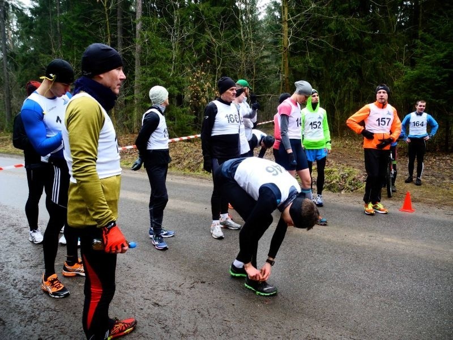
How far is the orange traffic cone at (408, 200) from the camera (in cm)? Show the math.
Endpoints: (407, 191), (407, 212)
Actual size ≈ 40.1 cm
Size in pixels = 212 − 191 = 21 px
Focal length ≈ 340 px
Distance = focal length × actual size / size in pixels = 340 × 40.1 / 21 = 649.2 cm
